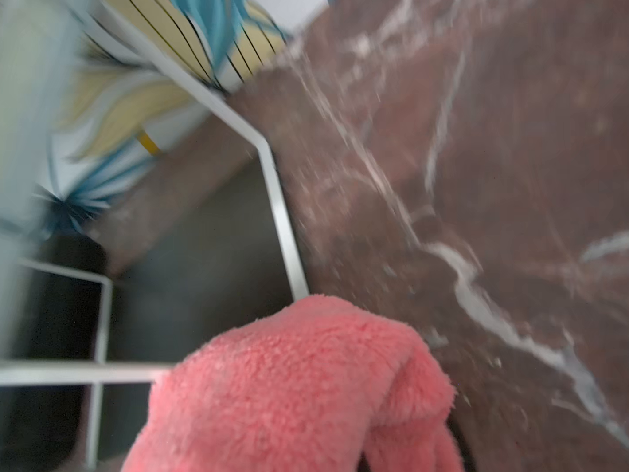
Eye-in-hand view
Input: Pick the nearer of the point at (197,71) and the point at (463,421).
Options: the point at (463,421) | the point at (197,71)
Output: the point at (463,421)
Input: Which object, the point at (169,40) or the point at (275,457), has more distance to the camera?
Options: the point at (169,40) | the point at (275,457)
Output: the point at (169,40)
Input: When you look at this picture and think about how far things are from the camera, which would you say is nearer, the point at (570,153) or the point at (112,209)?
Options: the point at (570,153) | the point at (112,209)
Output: the point at (570,153)
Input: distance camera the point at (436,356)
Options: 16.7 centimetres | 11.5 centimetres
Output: 16.7 centimetres
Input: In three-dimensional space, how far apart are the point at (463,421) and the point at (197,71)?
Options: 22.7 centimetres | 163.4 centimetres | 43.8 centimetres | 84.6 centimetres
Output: 43.8 centimetres
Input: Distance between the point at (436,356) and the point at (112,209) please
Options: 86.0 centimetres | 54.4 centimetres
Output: 54.4 centimetres
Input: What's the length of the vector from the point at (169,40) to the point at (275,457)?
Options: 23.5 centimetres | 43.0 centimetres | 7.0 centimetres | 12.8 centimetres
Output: 43.0 centimetres
